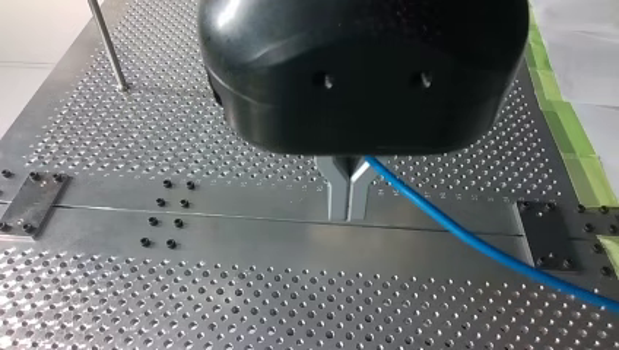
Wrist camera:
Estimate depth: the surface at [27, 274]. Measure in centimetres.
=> about 48.8 cm
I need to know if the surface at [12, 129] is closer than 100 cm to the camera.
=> yep
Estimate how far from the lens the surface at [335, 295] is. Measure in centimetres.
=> about 48.0 cm
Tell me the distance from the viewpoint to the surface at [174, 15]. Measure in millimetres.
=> about 850 mm
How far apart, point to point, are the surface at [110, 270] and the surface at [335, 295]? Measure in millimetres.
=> about 250 mm
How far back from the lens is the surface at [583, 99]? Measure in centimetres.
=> about 71.0 cm
